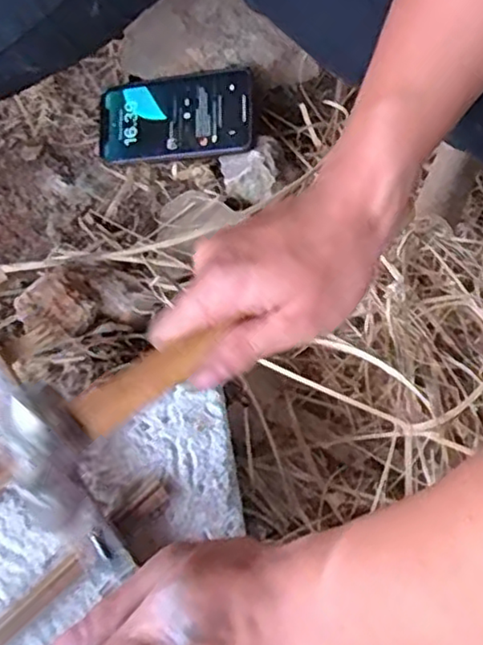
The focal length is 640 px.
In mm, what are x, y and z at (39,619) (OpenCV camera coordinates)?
(-96, 141, 375)

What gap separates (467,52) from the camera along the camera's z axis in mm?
311

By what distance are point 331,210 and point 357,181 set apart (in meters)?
0.021

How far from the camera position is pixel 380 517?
0.286 meters

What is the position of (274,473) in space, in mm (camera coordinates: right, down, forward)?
(27, 100, 478)

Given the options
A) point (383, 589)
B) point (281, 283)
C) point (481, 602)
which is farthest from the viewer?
point (281, 283)

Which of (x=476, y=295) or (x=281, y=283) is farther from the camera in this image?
(x=476, y=295)

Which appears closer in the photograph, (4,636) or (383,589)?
(383,589)

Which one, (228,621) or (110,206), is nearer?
(228,621)

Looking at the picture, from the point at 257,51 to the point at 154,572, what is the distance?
0.439 meters

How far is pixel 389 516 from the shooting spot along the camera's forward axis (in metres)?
0.283

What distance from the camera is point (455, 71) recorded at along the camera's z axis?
0.315m

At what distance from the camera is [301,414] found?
48.8 centimetres

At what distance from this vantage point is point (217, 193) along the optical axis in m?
0.575

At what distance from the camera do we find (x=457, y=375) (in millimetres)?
488

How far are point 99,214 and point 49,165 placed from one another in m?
0.081

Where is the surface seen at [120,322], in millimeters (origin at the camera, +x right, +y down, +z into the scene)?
(-88, -5, 508)

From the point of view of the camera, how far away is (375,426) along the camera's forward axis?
47.8 centimetres

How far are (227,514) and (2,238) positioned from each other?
1.127 feet

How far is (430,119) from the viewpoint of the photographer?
1.040 feet

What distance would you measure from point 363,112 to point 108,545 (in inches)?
10.34

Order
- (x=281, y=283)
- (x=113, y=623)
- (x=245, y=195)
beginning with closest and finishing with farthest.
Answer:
1. (x=281, y=283)
2. (x=113, y=623)
3. (x=245, y=195)

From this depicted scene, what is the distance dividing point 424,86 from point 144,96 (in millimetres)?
349
